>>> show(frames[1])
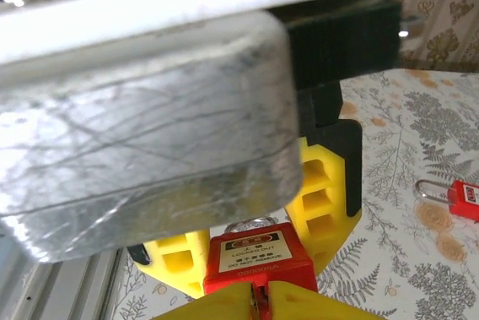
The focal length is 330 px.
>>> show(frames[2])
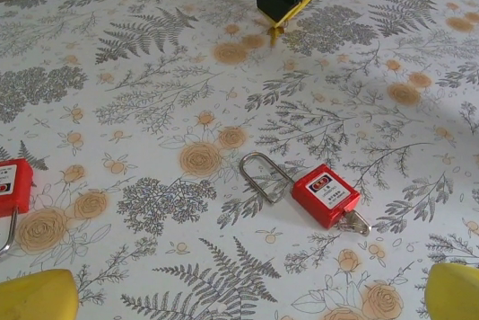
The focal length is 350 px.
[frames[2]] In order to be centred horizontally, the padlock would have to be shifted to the right.
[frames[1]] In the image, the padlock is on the right.
